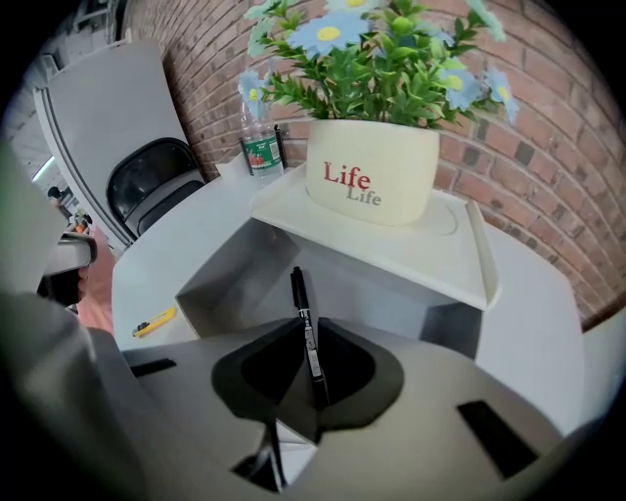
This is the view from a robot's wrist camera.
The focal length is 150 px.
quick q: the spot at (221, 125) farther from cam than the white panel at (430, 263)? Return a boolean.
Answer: True
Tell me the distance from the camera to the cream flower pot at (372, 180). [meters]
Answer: 0.095
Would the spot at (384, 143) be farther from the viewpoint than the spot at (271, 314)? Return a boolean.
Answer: False
